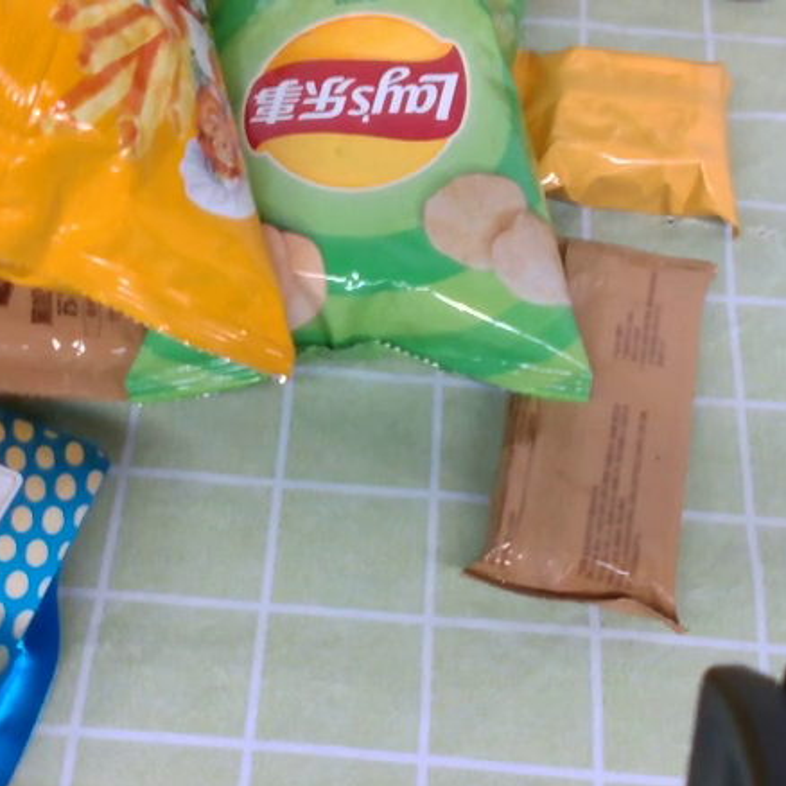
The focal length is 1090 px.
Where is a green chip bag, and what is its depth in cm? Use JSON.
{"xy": [402, 205], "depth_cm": 32.1}
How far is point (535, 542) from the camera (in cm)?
31.3
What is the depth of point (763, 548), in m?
0.331
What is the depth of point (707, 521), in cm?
33.4
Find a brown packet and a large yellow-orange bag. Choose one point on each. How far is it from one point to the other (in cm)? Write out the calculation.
Brown packet: at (593, 474), depth: about 32.2 cm
Large yellow-orange bag: at (47, 142), depth: about 26.3 cm
Gap in the image plane: about 16.6 cm
Depth gap = 32.2 - 26.3 = 5.9 cm
Distance = sqrt(gap in the image plane^2 + depth gap^2) = sqrt(16.6^2 + 5.9^2) = 17.6 cm
